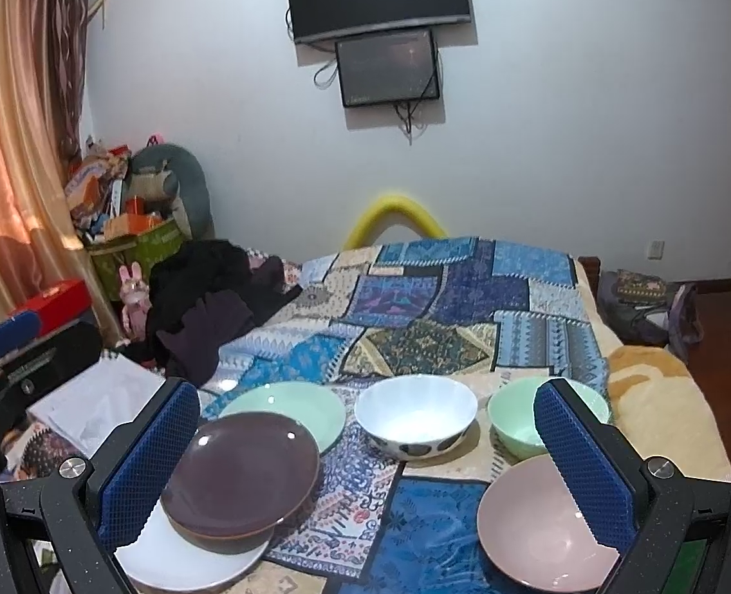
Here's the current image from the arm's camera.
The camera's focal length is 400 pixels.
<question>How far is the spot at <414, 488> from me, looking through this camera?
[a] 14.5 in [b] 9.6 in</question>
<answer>[a]</answer>
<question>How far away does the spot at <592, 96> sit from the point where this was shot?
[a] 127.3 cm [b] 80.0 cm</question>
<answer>[a]</answer>
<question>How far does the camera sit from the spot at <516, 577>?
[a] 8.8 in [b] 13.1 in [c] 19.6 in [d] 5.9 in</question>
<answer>[a]</answer>
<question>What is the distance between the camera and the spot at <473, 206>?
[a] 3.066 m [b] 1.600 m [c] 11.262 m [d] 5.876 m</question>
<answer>[b]</answer>
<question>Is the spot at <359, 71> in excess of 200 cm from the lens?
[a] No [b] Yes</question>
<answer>[a]</answer>
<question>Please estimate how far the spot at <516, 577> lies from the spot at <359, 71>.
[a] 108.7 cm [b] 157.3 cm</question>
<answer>[b]</answer>
